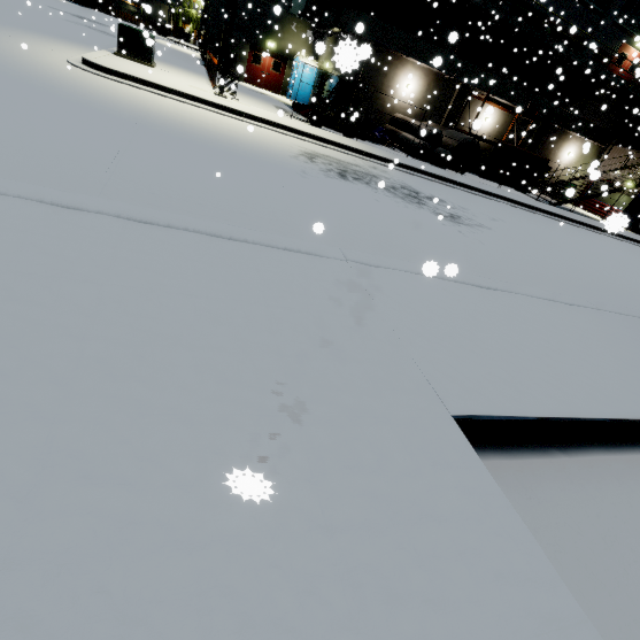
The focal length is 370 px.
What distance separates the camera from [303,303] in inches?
135

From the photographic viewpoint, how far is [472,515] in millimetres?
2050

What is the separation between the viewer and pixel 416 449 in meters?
2.34

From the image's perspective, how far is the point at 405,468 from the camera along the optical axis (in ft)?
7.14

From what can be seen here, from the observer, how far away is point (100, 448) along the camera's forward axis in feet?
5.46

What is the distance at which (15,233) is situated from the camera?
9.37 feet

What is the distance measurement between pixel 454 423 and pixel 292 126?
47.1ft

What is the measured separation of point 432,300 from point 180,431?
3456 mm

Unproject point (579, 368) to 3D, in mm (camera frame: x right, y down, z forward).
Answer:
(2930, 559, 4239)

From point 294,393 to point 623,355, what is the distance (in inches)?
199

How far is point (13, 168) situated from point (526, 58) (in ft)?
106

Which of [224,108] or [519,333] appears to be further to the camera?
[224,108]

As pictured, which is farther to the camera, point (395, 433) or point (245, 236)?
point (245, 236)

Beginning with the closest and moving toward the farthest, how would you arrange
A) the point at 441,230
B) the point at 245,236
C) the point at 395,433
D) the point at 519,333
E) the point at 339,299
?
1. the point at 395,433
2. the point at 339,299
3. the point at 245,236
4. the point at 519,333
5. the point at 441,230

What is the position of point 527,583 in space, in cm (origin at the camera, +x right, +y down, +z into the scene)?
(104, 132, 181)

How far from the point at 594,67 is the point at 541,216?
1357 centimetres

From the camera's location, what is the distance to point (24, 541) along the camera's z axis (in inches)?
50.2

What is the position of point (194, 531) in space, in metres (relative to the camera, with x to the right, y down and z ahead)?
(-0.53, 0.90, 1.50)

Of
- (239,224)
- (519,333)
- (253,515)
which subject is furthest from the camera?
(239,224)

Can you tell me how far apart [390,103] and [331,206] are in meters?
22.2

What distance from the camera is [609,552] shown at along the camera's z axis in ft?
9.10

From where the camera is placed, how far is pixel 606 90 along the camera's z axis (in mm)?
29153
